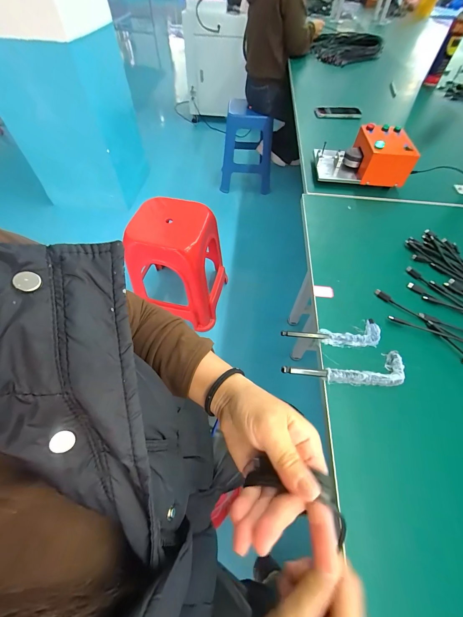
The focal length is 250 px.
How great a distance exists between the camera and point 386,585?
37.5 cm

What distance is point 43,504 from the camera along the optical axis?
0.463 feet

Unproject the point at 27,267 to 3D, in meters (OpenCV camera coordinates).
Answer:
(-0.101, -0.020, 0.125)

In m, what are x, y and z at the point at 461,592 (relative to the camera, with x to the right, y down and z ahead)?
(0.306, 0.380, 0.336)

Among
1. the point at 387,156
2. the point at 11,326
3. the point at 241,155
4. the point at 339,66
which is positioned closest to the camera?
the point at 11,326

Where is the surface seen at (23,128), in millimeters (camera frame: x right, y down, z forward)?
(-1049, -908, 1269)

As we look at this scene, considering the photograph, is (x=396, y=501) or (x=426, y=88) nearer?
(x=396, y=501)

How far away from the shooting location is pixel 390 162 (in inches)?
23.15

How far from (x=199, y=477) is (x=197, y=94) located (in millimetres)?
2829

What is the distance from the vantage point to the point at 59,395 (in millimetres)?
120

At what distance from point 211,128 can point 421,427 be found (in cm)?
281.3

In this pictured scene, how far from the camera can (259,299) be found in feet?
7.094

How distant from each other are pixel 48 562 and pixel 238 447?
0.474 ft

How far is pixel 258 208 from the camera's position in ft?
6.245

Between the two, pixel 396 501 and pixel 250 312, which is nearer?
pixel 396 501

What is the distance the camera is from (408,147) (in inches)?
23.43

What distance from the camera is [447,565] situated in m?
0.357

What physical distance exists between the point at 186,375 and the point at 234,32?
248.8cm

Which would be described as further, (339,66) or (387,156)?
(339,66)

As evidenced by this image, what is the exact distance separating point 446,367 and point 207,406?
39.7 centimetres

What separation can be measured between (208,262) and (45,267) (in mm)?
1324

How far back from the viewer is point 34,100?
1220 millimetres

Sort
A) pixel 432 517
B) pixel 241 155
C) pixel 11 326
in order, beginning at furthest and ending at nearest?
pixel 241 155
pixel 432 517
pixel 11 326
